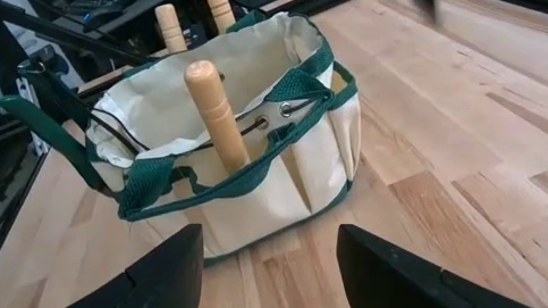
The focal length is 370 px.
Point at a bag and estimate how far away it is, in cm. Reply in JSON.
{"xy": [148, 160], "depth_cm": 23.2}
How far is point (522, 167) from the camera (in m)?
0.286
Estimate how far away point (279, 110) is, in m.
0.227
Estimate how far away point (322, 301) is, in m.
0.264
